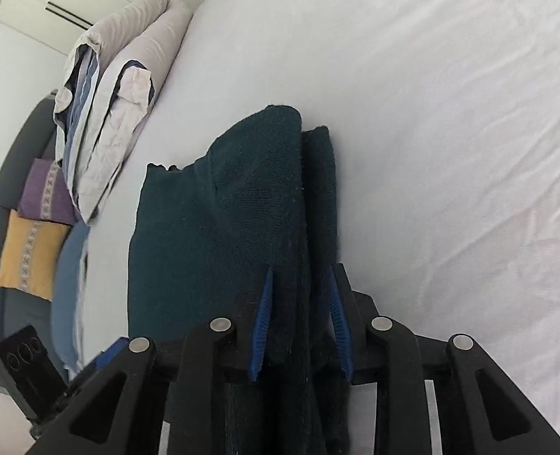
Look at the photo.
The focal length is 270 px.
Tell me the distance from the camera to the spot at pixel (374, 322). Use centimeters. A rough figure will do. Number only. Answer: 8
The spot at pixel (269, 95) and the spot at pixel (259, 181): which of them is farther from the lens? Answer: spot at pixel (269, 95)
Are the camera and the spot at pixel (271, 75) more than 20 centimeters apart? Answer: yep
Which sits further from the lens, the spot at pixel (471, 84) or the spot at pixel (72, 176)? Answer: spot at pixel (72, 176)
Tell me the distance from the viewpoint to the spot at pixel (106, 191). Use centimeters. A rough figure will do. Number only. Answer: 77
